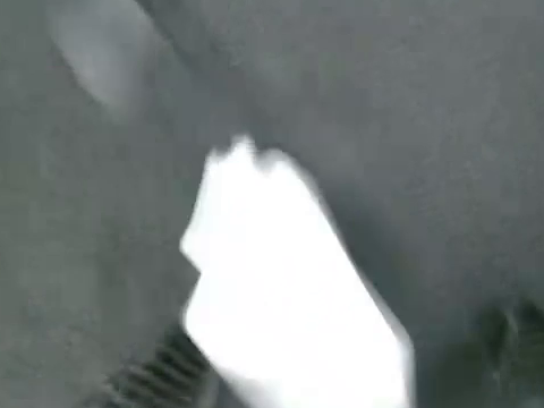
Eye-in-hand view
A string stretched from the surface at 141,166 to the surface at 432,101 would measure 62 millimetres.
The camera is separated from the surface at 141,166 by 111 millimetres.
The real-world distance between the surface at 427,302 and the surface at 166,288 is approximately 63 millimetres.
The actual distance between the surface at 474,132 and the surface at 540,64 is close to 17 millimetres.
